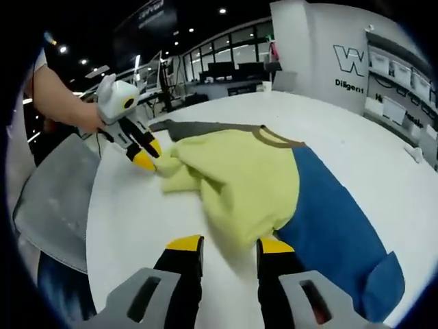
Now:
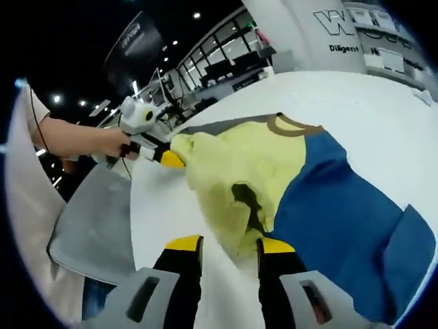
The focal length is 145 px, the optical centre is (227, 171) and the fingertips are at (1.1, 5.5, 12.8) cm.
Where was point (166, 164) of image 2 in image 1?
[138, 164]
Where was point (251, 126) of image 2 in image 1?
[234, 133]
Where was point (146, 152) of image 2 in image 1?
[119, 148]
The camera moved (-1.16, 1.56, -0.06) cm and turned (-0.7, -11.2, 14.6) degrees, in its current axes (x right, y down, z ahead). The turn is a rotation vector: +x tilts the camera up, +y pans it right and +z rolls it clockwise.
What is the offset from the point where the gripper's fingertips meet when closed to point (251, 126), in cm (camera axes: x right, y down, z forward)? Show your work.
Same point in image 1: (234, 133)
Lens distortion: small
Corrected for the turn = (234, 133) rotated by (0.7, 11.2, -14.6) degrees = (252, 126)
Disparity in x = 252 - 251 = 1 px, too small to triangulate
Depth by eye ≈ 33.3 cm
Right of the camera ≈ 5.8 cm
Down from the camera ≈ -10.8 cm
Offset = (right, down, depth) - fingertips = (5.8, -10.8, 33.3) - (1.1, 5.5, 12.8) = (4.7, -16.3, 20.5) cm
Between the fingers? no
